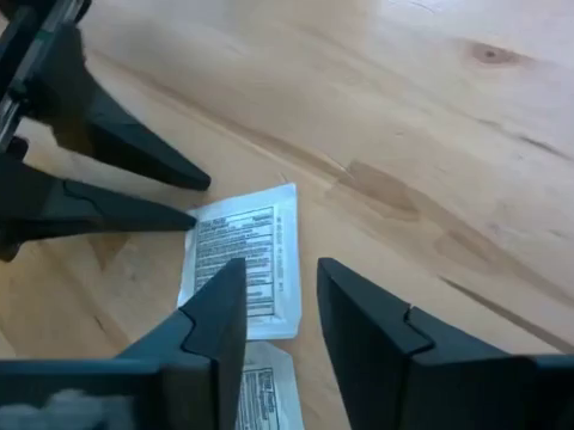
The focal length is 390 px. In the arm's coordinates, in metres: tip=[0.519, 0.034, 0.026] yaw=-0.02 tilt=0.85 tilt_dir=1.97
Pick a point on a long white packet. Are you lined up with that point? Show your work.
Long white packet: at (245, 227)
Spot straight below the gripper: (321, 300)
Error right in the picture ≈ -0.028 m
Error up in the picture ≈ 0.030 m
Picture right, in the arm's axes = (cos(yaw), sin(yaw)) = (cos(-0.02), sin(-0.02)) = (1.000, -0.020)
Picture up, in the arm's axes = (-sin(yaw), cos(yaw)) = (0.020, 1.000)
Move = error right × picture right + error up × picture up = -0.028 × (1.000, -0.020) + 0.030 × (0.020, 1.000) = (-0.027, 0.031) m
Goal = tip + move = (0.519, 0.034) + (-0.027, 0.031) = (0.492, 0.065) m
Distance to move = √((-0.027)² + 0.031²) = 0.041 m
Lined up (within 0.02 m)? 0.041 ≥ 0.02, so no
